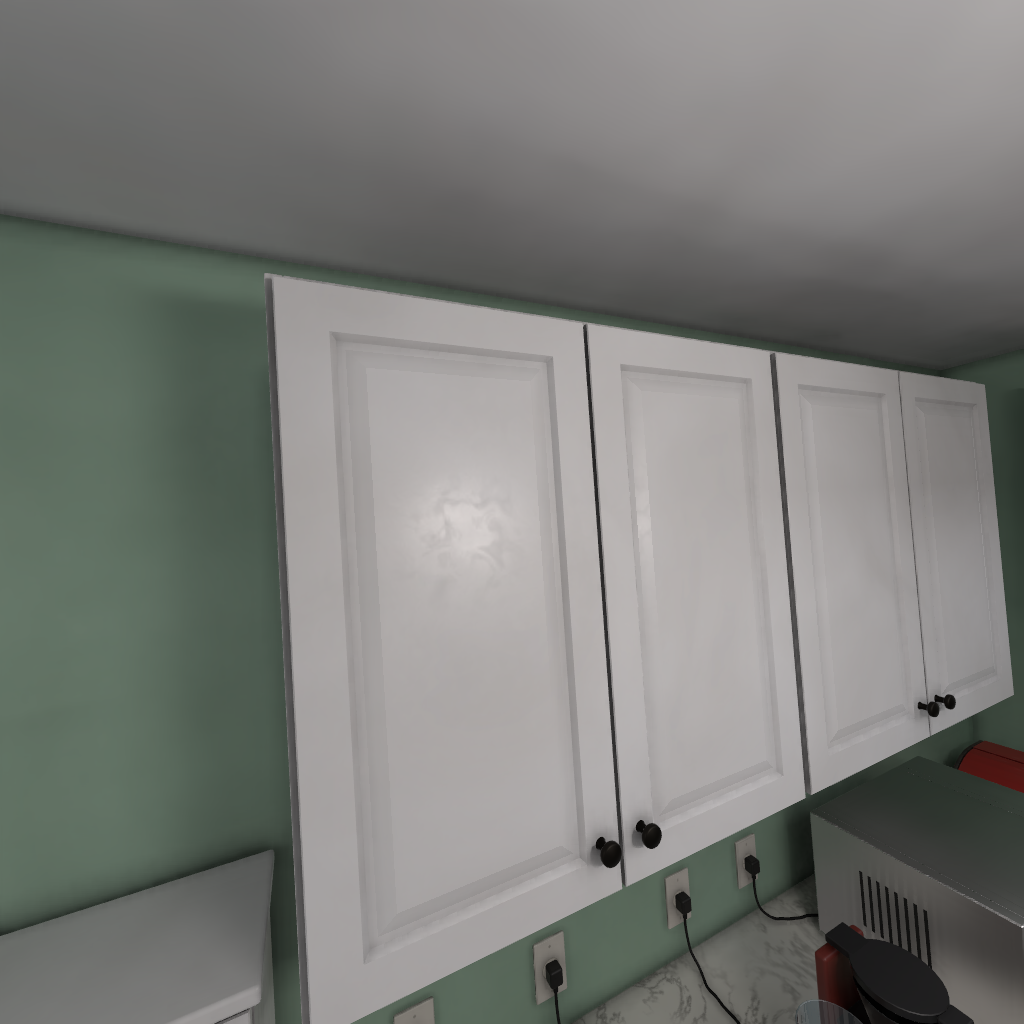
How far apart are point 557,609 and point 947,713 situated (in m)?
1.00

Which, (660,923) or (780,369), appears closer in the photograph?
(780,369)

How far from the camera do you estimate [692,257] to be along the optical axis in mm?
837

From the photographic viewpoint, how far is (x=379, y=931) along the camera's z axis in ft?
1.56

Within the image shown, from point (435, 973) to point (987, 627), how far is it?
134.8cm

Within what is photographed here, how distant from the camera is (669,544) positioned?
0.67 meters

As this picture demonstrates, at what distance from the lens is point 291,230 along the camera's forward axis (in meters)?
0.69

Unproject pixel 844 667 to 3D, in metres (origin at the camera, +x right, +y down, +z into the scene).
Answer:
(0.608, 0.284, 0.824)

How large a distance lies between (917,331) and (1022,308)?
205 millimetres

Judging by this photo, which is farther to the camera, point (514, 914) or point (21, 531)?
point (21, 531)

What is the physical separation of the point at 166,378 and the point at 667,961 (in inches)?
61.03

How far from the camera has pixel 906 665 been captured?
91.5cm

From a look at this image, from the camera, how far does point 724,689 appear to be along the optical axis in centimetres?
69.6

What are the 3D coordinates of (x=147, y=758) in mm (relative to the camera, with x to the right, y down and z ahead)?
(-531, 359, 657)

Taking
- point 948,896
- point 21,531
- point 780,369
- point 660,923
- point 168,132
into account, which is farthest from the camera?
point 660,923

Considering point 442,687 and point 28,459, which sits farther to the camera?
point 28,459

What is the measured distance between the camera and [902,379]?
95.7cm

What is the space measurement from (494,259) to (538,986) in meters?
1.39

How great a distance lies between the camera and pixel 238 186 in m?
0.60

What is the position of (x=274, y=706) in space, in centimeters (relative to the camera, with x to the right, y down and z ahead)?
(-38.4, 31.4, 72.8)

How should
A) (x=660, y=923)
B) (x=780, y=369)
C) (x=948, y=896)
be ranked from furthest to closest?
(x=660, y=923), (x=948, y=896), (x=780, y=369)

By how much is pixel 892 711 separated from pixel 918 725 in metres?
0.09

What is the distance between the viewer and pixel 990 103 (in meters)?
0.55
